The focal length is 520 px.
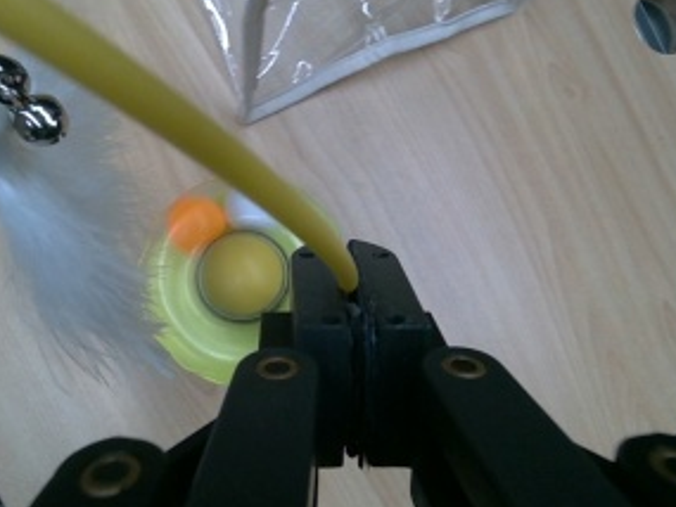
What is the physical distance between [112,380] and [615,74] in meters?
0.39

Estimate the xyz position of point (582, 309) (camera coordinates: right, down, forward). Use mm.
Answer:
(160, 37, 354)

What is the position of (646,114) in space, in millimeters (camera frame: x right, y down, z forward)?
(216, -98, 377)

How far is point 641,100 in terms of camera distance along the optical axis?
37.7 cm

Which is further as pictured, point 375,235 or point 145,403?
point 375,235

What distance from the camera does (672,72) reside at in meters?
0.39

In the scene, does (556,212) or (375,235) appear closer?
(375,235)

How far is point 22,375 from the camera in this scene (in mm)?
265

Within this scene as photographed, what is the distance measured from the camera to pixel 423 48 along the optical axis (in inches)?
13.16

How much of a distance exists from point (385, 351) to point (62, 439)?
25.8cm

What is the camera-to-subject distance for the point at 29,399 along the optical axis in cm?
26.5

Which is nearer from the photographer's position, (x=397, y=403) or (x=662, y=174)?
(x=397, y=403)

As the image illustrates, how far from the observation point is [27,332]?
0.875 ft

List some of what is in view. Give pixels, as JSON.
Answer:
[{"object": "white feather", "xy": [50, 247]}]

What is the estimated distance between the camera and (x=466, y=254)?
1.095 ft

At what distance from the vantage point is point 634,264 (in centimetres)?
36.6

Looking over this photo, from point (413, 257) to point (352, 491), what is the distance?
14.4 centimetres

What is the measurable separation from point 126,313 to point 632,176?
0.34 metres
